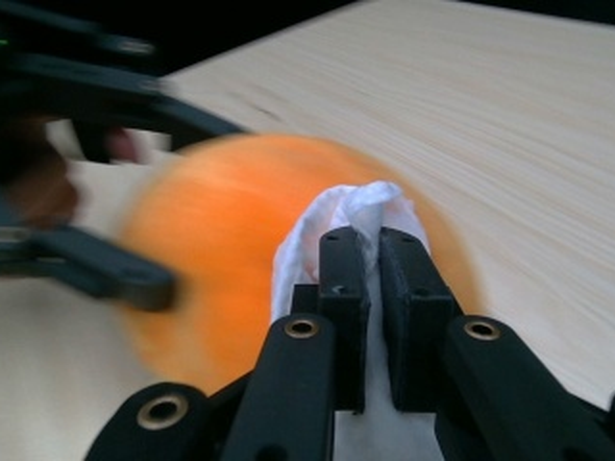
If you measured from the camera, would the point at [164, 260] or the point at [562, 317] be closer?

The point at [164, 260]

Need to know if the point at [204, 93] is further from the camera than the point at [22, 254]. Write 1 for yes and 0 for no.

1

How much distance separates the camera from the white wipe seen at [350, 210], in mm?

Approx. 114 mm

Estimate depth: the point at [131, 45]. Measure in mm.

Approx. 166 mm

